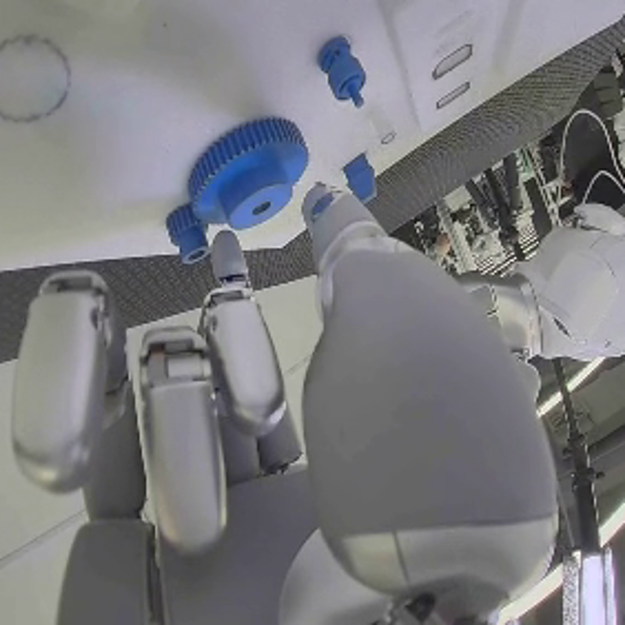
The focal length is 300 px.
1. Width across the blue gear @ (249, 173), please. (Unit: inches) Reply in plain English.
2.2 inches
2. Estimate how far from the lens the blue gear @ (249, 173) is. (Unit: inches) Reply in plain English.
5.0 inches from the camera.
